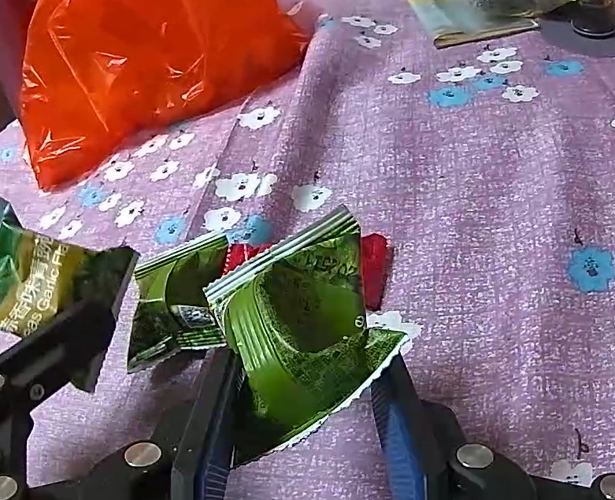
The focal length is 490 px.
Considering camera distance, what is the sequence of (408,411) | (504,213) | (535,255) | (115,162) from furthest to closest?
(115,162)
(504,213)
(535,255)
(408,411)

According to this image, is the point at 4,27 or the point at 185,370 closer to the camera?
the point at 185,370

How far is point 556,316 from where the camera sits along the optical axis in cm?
15.9

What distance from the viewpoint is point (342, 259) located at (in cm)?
12.6

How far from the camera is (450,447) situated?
8.2 cm

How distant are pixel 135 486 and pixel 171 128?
316 mm

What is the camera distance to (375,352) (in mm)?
110

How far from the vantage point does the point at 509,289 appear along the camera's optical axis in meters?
0.17

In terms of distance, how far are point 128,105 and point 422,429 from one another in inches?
12.78

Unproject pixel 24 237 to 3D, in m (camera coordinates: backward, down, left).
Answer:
(-0.147, -0.004, 0.098)

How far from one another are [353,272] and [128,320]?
0.15 meters

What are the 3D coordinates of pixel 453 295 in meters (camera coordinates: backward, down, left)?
(-0.183, 0.018, -0.057)

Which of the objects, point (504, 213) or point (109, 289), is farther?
point (504, 213)

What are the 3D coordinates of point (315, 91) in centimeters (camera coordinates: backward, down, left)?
(-28.8, -9.8, -0.5)

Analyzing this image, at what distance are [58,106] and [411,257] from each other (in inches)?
11.52

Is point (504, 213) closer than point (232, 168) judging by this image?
Yes

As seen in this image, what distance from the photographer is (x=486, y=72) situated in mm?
273

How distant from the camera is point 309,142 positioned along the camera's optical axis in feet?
0.87

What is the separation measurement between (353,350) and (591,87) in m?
0.23

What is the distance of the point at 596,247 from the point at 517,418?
0.08 metres

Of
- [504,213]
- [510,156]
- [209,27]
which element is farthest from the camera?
[209,27]

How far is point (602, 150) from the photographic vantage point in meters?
0.20

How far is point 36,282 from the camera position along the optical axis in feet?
0.47
